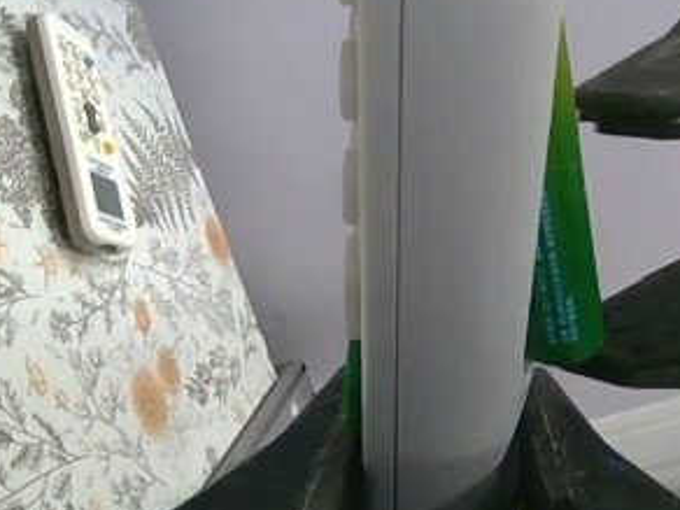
range the white remote control at (87, 150) to the green battery at (569, 329) - 0.429 metres
the white remote control at (87, 150) long side - 0.134 metres
depth at the green battery at (569, 329) - 0.117 metres
